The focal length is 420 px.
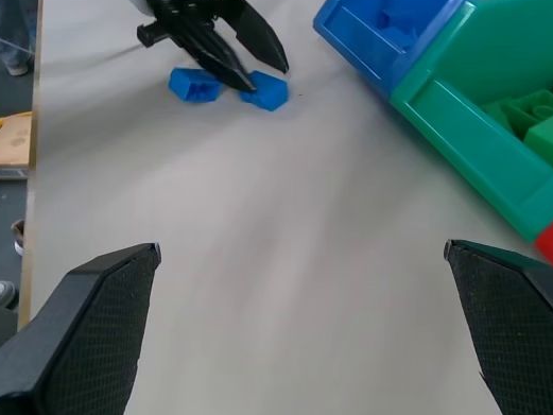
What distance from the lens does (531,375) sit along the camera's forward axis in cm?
6.8

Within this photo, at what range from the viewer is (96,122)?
0.304m

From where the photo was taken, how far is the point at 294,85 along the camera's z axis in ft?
1.056

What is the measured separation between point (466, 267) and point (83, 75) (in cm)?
35.6

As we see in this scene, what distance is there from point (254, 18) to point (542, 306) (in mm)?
302

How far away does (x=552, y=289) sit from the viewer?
6.8cm

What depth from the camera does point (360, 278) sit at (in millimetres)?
195

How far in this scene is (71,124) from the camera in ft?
0.997

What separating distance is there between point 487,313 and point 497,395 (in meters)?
0.016

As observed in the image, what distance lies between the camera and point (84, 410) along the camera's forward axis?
0.206 ft

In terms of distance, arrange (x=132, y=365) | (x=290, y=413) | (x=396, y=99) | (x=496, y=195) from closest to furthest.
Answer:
(x=132, y=365), (x=290, y=413), (x=496, y=195), (x=396, y=99)

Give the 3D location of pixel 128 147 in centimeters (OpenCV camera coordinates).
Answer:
(-9.7, -4.0, 28.0)

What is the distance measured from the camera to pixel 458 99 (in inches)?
8.53

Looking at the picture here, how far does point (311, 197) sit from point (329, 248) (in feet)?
0.123

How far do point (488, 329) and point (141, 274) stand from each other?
0.238ft

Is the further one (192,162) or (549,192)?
(192,162)

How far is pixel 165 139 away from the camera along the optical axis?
28.3cm

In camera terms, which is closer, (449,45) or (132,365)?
(132,365)

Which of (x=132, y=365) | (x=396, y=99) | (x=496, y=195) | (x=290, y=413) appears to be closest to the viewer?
(x=132, y=365)

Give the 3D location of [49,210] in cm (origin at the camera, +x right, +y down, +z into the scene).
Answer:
(-13.1, 0.2, 24.3)

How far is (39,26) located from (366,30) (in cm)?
34.9

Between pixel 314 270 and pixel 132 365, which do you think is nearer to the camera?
pixel 132 365

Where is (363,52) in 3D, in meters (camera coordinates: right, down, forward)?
(0.058, -0.103, 0.279)
